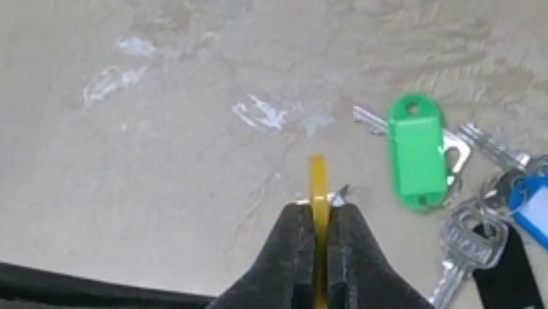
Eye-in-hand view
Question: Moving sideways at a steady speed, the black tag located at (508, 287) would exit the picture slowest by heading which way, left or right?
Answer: Left.

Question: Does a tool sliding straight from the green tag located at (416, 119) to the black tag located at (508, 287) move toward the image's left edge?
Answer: No.

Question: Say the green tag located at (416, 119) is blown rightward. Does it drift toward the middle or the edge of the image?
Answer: The edge.

